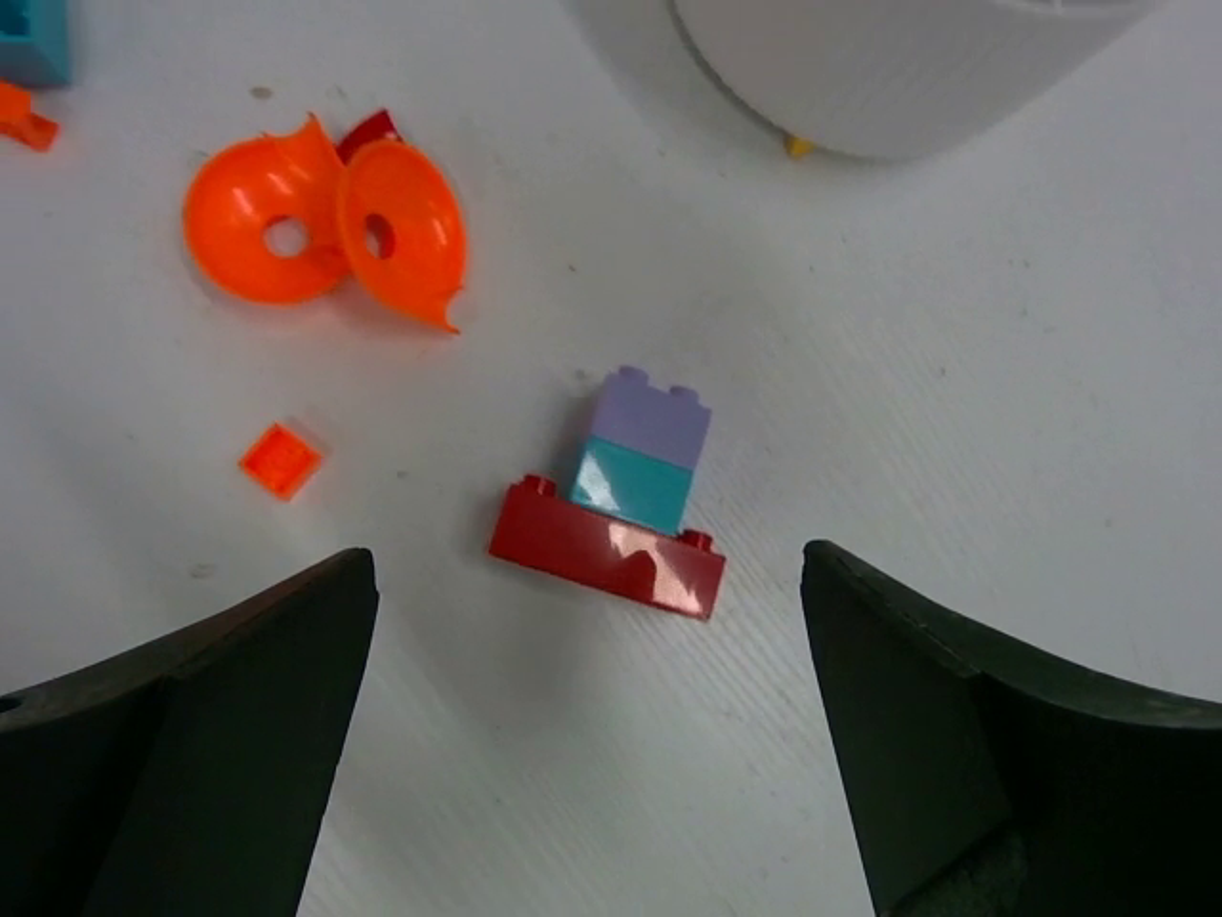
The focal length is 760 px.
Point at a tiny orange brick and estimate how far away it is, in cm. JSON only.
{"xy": [281, 459], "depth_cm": 21.2}
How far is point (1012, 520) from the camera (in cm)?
26.8
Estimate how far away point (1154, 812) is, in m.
0.05
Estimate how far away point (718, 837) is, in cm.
23.3
